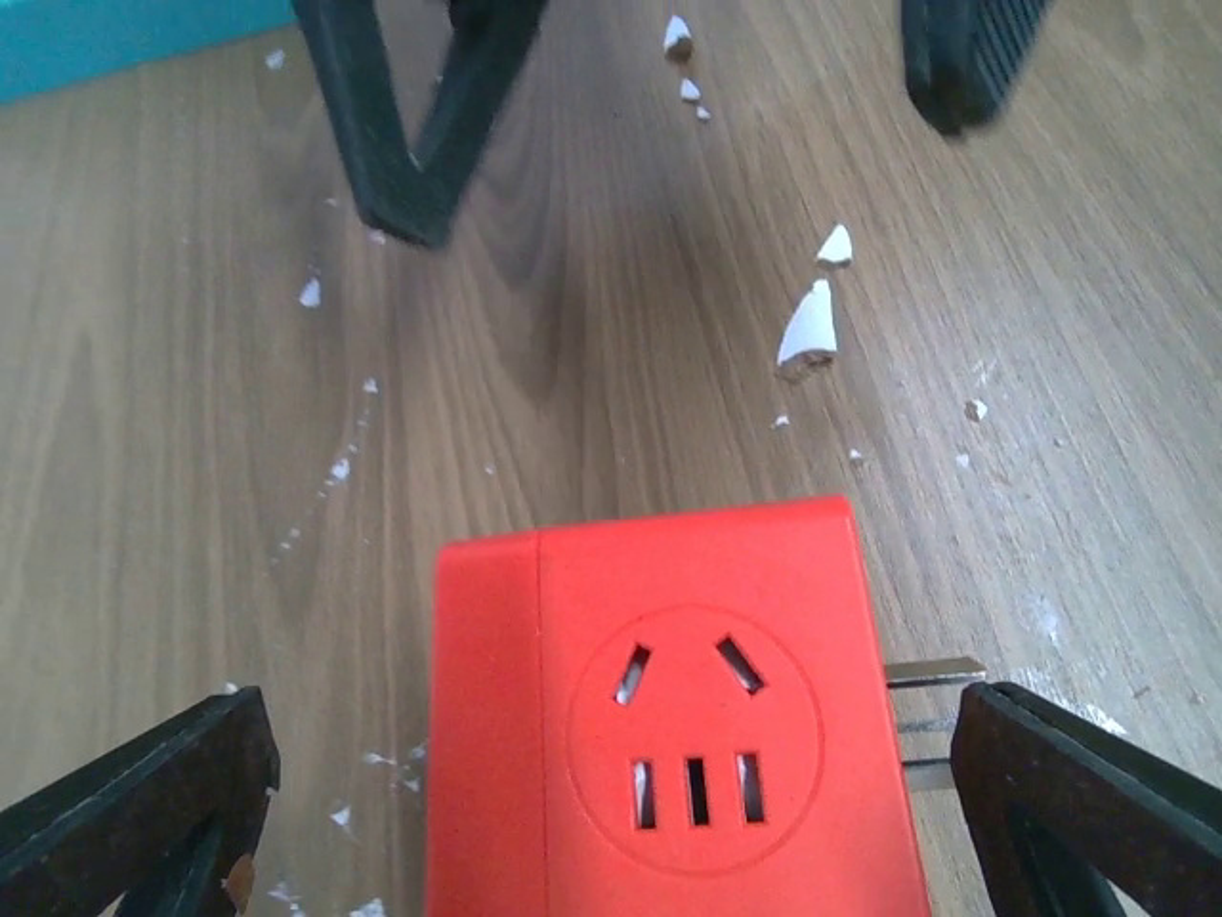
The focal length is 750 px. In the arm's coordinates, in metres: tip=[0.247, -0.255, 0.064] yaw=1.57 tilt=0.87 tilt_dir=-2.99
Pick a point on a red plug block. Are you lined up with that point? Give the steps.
Red plug block: at (663, 734)
Spot straight below the gripper: (614, 735)
Error right in the picture ≈ 0.007 m
Error up in the picture ≈ 0.000 m
Picture right, in the arm's axes = (cos(yaw), sin(yaw)) = (cos(1.57), sin(1.57)) = (0.001, 1.000)
Picture up, in the arm's axes = (-sin(yaw), cos(yaw)) = (-1.000, 0.001)
Move = error right × picture right + error up × picture up = 0.007 × (0.001, 1.000) + 0.000 × (-1.000, 0.001) = (0.000, 0.007) m
Target = tip + move = (0.247, -0.255) + (0.000, 0.007) = (0.247, -0.248) m
Length of the move = √(0.000² + 0.007²) = 0.007 m
Lined up (within 0.02 m)? 0.007 < 0.02, so yes
